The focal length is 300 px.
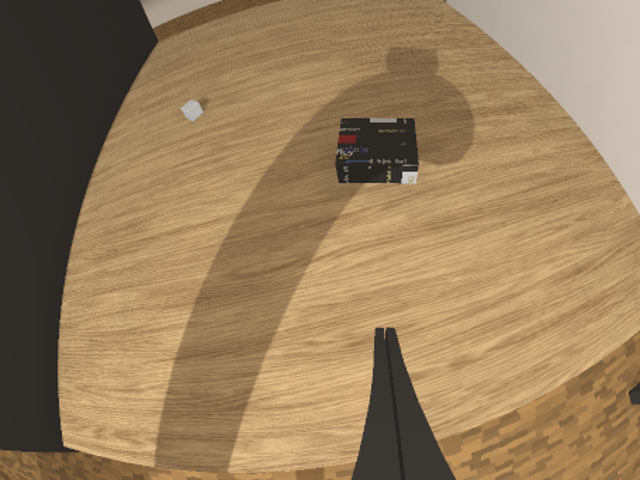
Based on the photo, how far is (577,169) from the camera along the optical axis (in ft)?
1.059

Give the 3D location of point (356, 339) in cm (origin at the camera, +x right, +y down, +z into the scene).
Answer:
(3.5, 10.0, 28.9)

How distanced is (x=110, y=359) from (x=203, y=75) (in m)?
0.588

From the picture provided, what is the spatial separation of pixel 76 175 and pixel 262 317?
0.484 meters

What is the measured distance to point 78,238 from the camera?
42.6cm

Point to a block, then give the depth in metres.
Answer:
(192, 110), 0.482 metres

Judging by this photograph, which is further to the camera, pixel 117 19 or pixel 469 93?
pixel 117 19

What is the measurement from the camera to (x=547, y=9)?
15.49 inches

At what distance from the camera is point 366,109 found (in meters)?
0.434

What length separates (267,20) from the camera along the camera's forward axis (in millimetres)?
681

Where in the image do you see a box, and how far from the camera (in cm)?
(377, 151), 34.1 cm

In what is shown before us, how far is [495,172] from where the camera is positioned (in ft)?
1.133

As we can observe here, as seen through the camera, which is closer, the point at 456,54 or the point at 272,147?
the point at 272,147

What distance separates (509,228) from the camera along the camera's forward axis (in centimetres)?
30.8

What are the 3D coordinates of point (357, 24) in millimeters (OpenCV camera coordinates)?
(78, -511, 587)

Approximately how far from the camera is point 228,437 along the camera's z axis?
26.2 centimetres

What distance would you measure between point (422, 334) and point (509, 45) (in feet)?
2.676

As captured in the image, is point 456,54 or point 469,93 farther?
point 456,54

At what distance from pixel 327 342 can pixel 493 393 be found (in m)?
0.176
